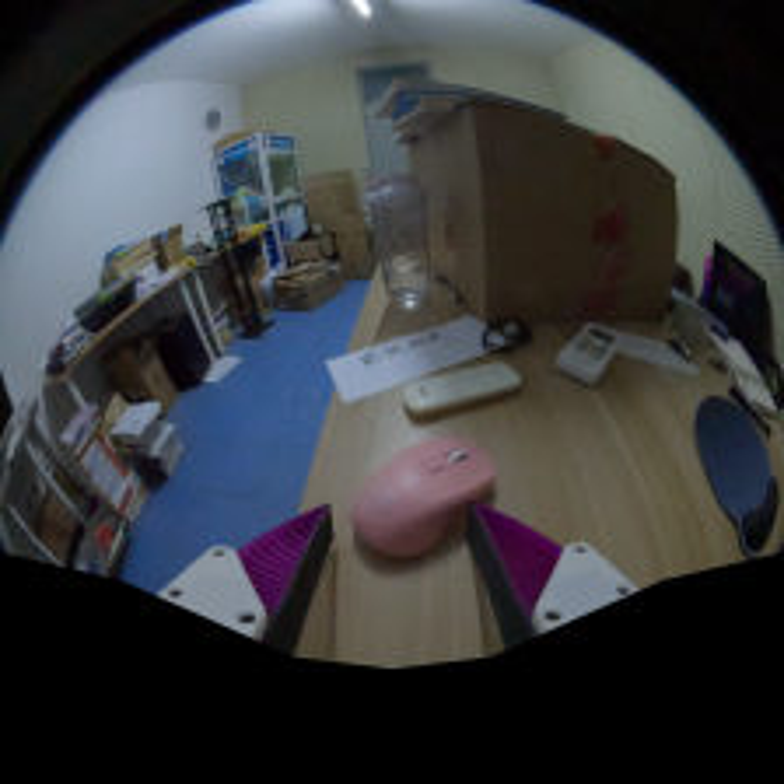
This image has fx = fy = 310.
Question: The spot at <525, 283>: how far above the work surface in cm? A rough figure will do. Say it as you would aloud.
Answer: six centimetres

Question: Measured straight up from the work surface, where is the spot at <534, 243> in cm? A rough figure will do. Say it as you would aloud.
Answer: twelve centimetres

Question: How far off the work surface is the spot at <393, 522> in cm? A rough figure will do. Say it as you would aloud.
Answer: three centimetres

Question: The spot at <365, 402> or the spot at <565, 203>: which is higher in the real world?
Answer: the spot at <565, 203>

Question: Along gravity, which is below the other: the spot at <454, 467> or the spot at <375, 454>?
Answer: the spot at <375, 454>

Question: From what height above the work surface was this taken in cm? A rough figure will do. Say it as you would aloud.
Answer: twenty centimetres

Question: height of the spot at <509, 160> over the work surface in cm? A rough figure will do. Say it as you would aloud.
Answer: twenty-three centimetres

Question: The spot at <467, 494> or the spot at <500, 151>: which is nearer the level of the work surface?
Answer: the spot at <467, 494>

